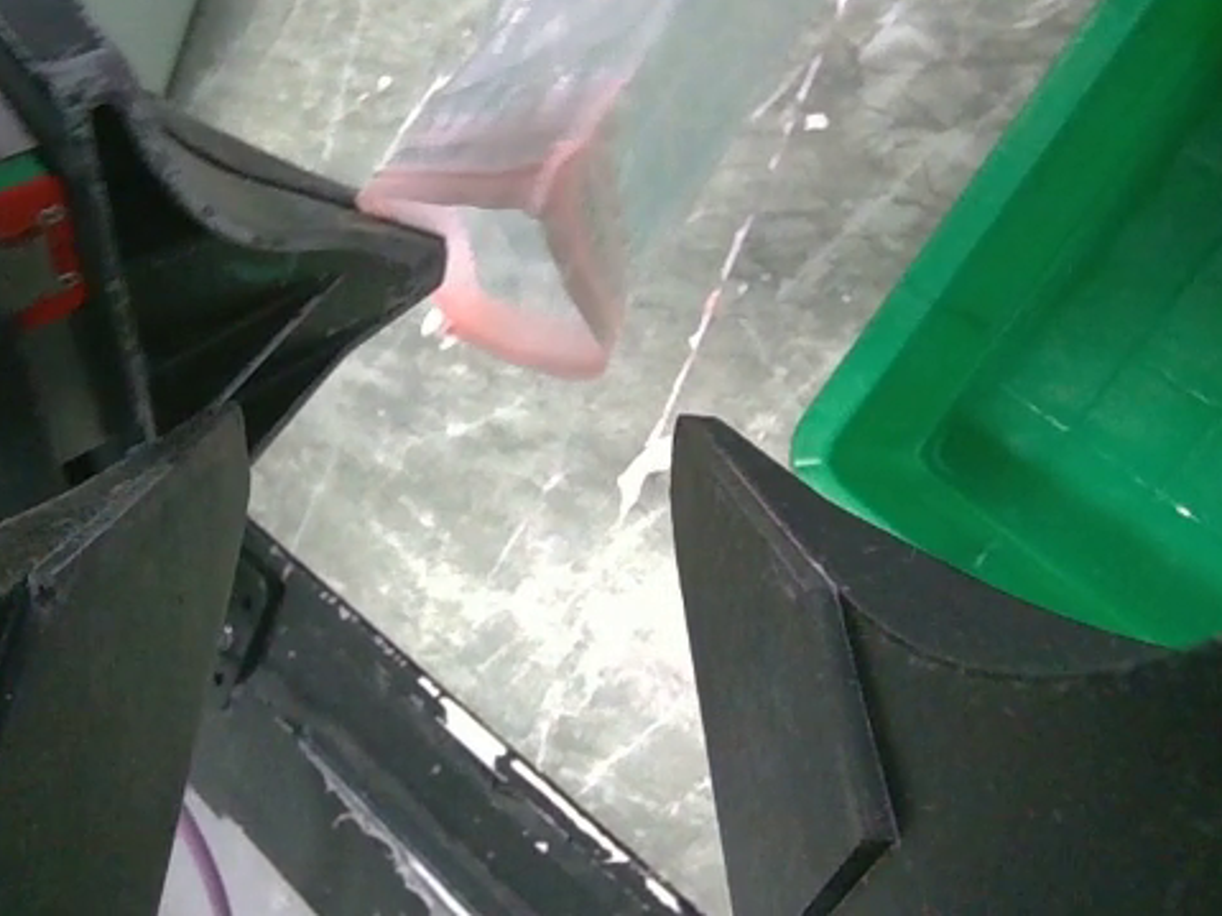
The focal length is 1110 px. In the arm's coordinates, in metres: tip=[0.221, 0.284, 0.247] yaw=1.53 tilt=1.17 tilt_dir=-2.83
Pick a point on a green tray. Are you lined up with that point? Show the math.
Green tray: at (1034, 417)
Spot straight below the gripper: (979, 467)
Offset right in the picture ≈ 0.015 m
Offset up in the picture ≈ 0.014 m
Picture right, in the arm's axes = (cos(yaw), sin(yaw)) = (cos(1.53), sin(1.53)) = (0.041, 0.999)
Picture up, in the arm's axes = (-sin(yaw), cos(yaw)) = (-0.999, 0.041)
Move = offset right * picture right + offset up * picture up = 0.015 * (0.041, 0.999) + 0.014 * (-0.999, 0.041) = (-0.013, 0.016) m
Target = tip + move = (0.221, 0.284) + (-0.013, 0.016) = (0.208, 0.300) m
Distance to move = sqrt((-0.013)^2 + 0.016^2) = 0.021 m
Lined up (within 0.02 m)? 0.021 >= 0.02, so no
